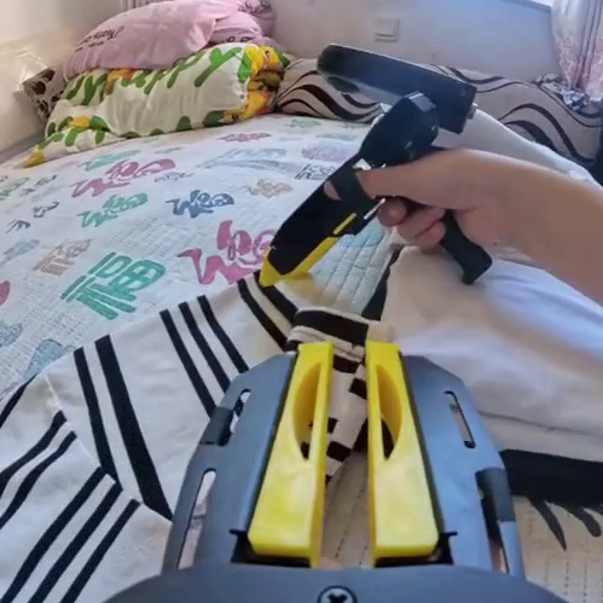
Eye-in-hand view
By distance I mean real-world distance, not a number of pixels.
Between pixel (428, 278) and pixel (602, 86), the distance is 42.5 inches.
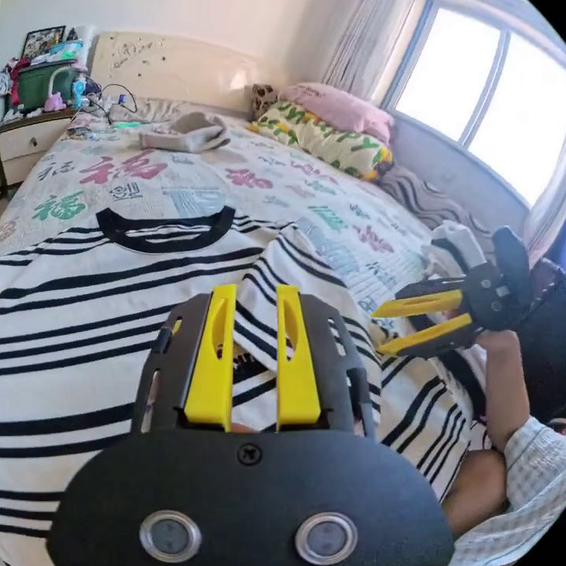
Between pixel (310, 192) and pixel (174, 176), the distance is 14.9 inches.
